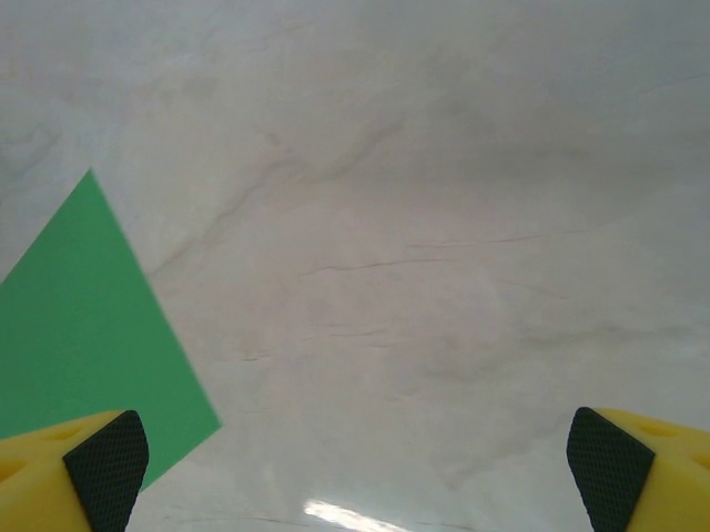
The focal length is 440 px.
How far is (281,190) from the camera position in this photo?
0.225 meters

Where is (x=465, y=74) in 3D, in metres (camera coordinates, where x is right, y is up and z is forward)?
(0.050, 0.083, 0.186)

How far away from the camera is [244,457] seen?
22.7cm

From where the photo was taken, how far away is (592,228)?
163mm

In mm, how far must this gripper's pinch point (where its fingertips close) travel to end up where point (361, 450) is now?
117

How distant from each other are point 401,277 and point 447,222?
32mm

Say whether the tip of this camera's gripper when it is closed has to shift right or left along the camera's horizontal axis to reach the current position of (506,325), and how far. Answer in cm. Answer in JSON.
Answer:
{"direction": "right", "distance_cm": 6.1}

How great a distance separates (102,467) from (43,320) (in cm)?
28.8

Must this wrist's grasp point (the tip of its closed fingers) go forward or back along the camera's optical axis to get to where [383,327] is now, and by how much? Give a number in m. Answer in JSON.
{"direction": "forward", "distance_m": 0.104}

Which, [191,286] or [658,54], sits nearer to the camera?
[658,54]

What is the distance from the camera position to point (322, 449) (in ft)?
0.681

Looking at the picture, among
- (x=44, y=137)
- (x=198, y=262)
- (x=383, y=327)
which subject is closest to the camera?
(x=383, y=327)

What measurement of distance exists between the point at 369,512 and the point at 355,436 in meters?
0.034

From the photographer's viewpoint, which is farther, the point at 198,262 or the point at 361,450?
the point at 198,262

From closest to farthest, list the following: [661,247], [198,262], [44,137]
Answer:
[661,247], [198,262], [44,137]

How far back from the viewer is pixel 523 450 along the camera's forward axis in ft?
0.556

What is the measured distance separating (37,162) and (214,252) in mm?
191

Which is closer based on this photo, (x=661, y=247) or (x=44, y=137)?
(x=661, y=247)

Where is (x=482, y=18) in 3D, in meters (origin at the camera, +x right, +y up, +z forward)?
(0.057, 0.107, 0.185)

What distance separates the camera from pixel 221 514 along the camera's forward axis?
0.760 ft

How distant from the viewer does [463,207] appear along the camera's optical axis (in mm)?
184

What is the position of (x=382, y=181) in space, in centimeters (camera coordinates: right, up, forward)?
(1.5, 4.0, 20.1)

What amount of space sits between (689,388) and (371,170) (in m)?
0.148

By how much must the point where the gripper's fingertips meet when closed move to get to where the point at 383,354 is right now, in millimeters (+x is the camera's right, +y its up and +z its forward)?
(14, -4, 104)

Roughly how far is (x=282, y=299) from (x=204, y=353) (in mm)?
60

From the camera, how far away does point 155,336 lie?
0.260 meters

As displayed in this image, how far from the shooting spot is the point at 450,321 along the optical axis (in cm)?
18.4
